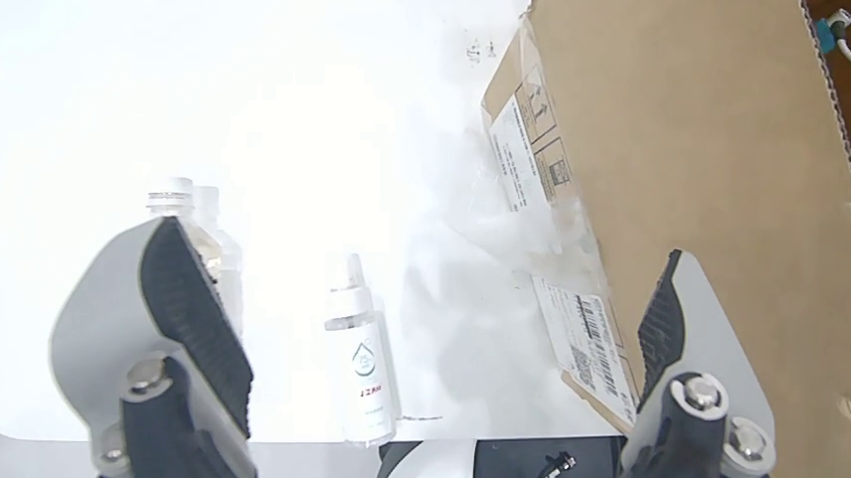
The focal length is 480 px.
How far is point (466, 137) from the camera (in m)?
0.38
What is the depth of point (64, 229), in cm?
36.2
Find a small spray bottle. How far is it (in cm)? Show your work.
Pixel: (358, 360)
Edge pixels: (334, 259), (374, 445)
Span in pixels = sqrt((374 - 334)^2 + (445 - 259)^2) = 190 px
Real span ≈ 13.9 cm
Depth = focal length * real span / span in pixels = 480 * 13.9 / 190 = 35.1 cm
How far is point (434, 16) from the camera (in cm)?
38.3
